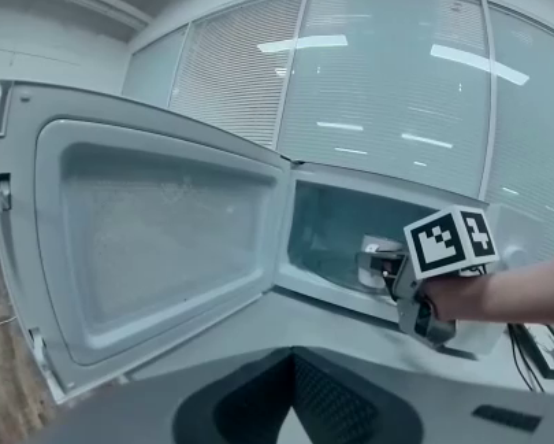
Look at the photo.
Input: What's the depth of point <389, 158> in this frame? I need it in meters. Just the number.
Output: 0.897
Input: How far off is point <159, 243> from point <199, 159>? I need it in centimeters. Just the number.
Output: 8.9
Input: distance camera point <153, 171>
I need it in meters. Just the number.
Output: 0.166
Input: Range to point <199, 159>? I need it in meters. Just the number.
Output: 0.195
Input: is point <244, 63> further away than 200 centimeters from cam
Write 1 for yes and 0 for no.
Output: 0
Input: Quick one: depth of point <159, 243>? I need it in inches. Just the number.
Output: 7.3
